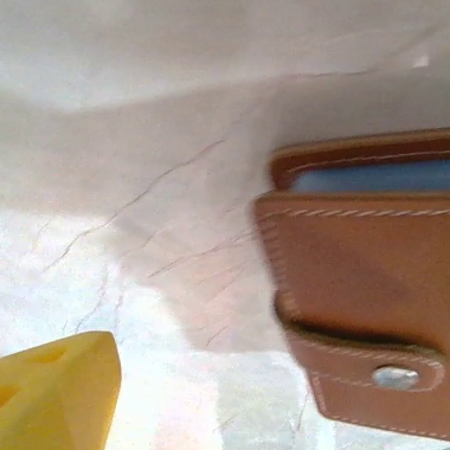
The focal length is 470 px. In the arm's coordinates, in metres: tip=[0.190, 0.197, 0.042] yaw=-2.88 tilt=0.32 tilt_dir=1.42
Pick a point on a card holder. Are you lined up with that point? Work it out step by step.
Card holder: at (385, 276)
Spot straight below the gripper: (296, 290)
Offset right in the picture ≈ 0.018 m
Offset up in the picture ≈ 0.009 m
Picture right, in the arm's axes = (cos(yaw), sin(yaw)) = (cos(-2.88), sin(-2.88)) = (-0.966, -0.259)
Picture up, in the arm's axes = (-sin(yaw), cos(yaw)) = (0.259, -0.966)
Move = offset right · picture right + offset up · picture up = 0.018 · (-0.966, -0.259) + 0.009 · (0.259, -0.966) = (-0.015, -0.013) m
New position = tip + move = (0.190, 0.197) + (-0.015, -0.013) = (0.175, 0.184) m
Distance to move = √((-0.015)² + (-0.013)²) = 0.01985 m
Lined up (within 0.02 m)? 0.01985 < 0.02, so yes
